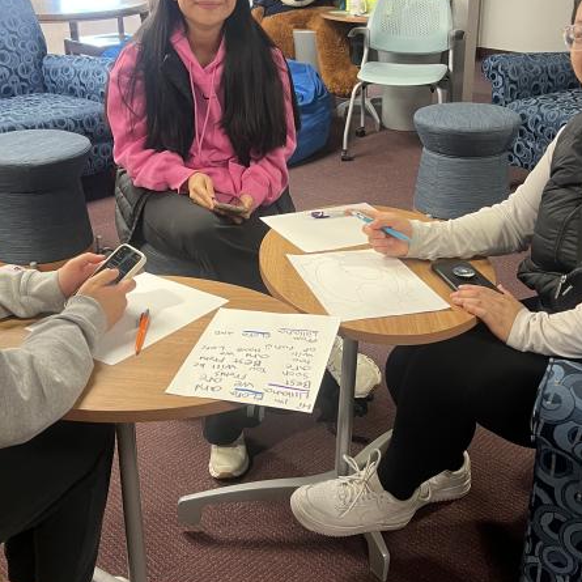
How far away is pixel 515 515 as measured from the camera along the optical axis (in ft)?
6.23

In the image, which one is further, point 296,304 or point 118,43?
point 118,43

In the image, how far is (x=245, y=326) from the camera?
1334mm

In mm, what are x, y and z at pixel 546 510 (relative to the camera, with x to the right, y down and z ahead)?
(422, 363, 1378)

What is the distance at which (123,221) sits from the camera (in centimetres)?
224

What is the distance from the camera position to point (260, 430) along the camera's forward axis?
2207 mm

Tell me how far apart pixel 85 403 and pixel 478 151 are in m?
2.63

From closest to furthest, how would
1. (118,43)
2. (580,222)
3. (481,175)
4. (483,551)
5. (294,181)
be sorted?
(580,222) < (483,551) < (481,175) < (294,181) < (118,43)

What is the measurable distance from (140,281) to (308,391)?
0.49 metres

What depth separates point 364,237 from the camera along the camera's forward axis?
1.74 metres

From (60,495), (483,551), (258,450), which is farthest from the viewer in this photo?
(258,450)

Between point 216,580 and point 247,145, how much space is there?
1102mm

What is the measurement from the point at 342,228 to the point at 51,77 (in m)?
2.79

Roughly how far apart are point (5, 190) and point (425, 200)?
1.75m

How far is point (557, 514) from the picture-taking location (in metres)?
1.37

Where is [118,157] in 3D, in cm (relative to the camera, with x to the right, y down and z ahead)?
(-47, -36, 218)

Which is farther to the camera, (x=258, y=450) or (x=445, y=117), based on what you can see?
(x=445, y=117)

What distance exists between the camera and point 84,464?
1.24 metres

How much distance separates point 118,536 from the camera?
183cm

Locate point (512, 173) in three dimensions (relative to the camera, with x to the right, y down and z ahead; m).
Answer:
(1.14, -0.61, 4.18)

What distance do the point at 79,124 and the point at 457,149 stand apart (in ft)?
5.57

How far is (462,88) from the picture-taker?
4.72 metres

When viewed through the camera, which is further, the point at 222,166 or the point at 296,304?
the point at 222,166
